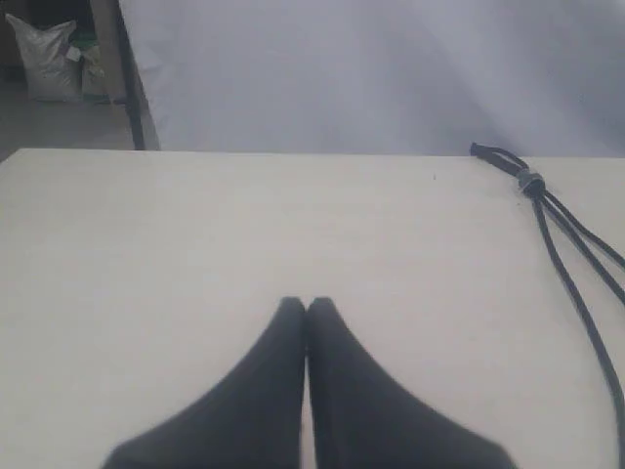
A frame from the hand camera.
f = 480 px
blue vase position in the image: Not in this picture.
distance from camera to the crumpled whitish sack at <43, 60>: 306.6 cm.
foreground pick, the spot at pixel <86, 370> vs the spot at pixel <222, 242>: The spot at pixel <86, 370>.
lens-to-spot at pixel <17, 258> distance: 45.2 cm.
